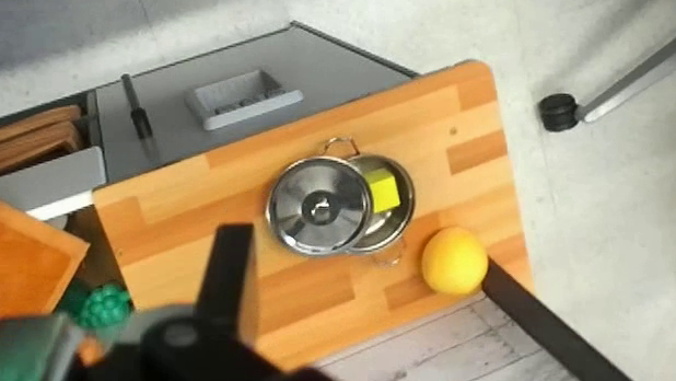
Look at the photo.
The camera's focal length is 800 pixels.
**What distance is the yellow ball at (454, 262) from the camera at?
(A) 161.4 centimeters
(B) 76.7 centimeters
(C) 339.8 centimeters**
B

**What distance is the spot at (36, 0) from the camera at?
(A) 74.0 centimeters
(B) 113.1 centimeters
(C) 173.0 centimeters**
B

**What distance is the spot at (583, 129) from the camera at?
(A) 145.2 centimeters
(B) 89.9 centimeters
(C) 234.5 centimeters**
A

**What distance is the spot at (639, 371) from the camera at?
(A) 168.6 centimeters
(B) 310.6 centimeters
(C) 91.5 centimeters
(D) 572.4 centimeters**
A

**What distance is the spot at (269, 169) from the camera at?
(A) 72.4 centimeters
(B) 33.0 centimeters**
A

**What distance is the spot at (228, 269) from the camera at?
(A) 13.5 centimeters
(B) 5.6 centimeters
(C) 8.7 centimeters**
A

